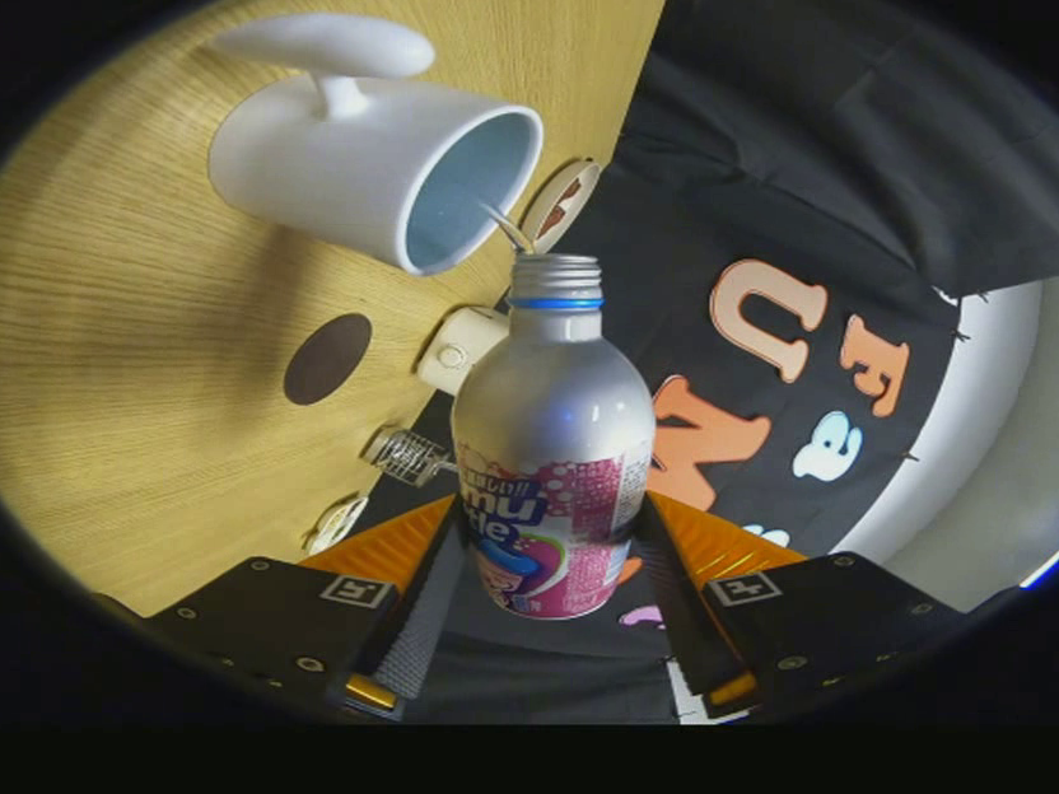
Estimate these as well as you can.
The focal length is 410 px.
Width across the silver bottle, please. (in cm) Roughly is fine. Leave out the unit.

6

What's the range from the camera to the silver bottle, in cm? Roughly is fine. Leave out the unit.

11

